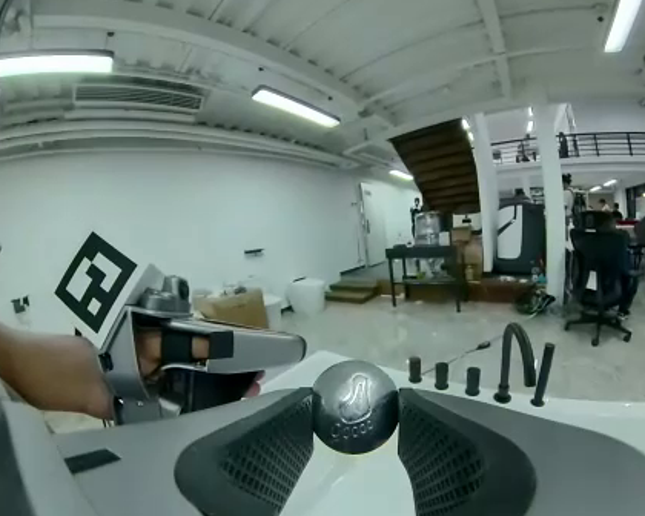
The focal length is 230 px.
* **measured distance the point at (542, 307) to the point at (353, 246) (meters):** 3.60
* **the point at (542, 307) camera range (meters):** 1.86
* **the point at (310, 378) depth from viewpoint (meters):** 0.89
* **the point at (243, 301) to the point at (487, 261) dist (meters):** 3.15
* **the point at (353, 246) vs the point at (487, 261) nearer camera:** point at (487, 261)
